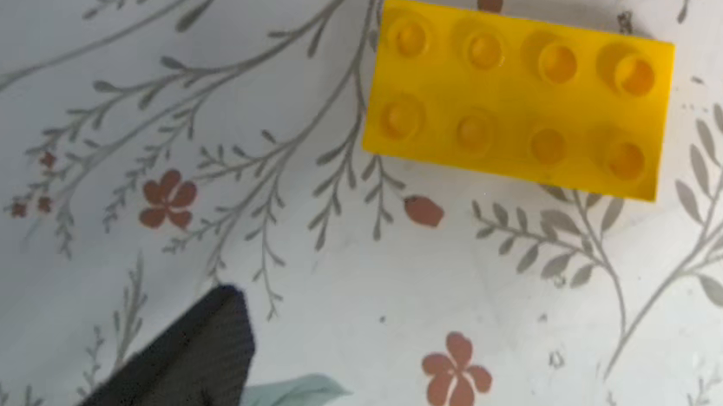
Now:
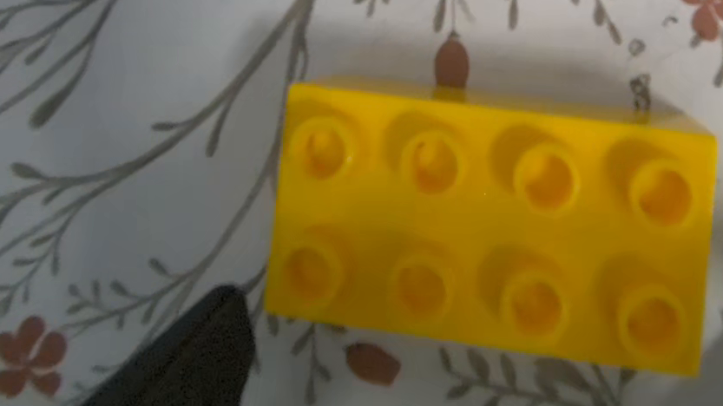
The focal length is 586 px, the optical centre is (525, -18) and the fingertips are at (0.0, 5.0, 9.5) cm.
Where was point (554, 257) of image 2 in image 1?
[562, 116]
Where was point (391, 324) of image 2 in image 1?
[448, 159]
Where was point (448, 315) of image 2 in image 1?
[489, 152]
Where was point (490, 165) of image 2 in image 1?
[521, 54]
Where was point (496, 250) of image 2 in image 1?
[523, 110]
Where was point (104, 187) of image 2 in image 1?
[230, 77]
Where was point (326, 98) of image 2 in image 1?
[411, 6]
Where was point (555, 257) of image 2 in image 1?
[563, 116]
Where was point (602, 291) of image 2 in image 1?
[593, 141]
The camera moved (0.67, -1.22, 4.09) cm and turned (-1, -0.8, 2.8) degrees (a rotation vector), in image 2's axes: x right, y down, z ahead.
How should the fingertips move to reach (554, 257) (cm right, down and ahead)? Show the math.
Same point in image 1: (562, 116)
Lens distortion: small
With the camera's turn undone = (562, 116) rotated by (1, 0.8, -2.8) degrees = (576, 103)
Disparity in y = 103 - 257 = -154 px
Pixels from centre = 103 - (-18) = 121 px
Depth = (focal length * move down - pixels from centre * move ahead) / disparity = (586 * (-1.22) - 121 * 4.09) / (-154) = (-714.92 - 494.89) / (-154) = -1209.81 / (-154) = 7.9 cm
Right of the camera ~ 0.4 cm
Down from the camera ~ 3.5 cm
From the fingertips = (right, down, depth) - fingertips = (0.4, 3.5, 7.9) - (0.0, 5.0, 9.5) = (0.4, -1.5, -1.6) cm
Between the fingers? no
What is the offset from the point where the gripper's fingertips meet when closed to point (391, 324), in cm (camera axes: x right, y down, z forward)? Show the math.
Same point in image 1: (448, 159)
Lens distortion: small
With the camera's turn undone = (448, 159) rotated by (1, 0.8, -2.8) degrees = (465, 151)
Disparity in y = 151 - 324 = -173 px
Pixels from centre = 151 - (-18) = 169 px
Depth = (focal length * move down - pixels from centre * move ahead) / disparity = (586 * (-1.22) - 169 * 4.09) / (-173) = (-714.92 - 691.21) / (-173) = -1406.13 / (-173) = 8.1 cm
Right of the camera ~ -1.9 cm
Down from the camera ~ 4.5 cm
From the fingertips = (right, down, depth) - fingertips = (-1.9, 4.5, 8.1) - (0.0, 5.0, 9.5) = (-1.9, -0.5, -1.4) cm
Between the fingers? maybe
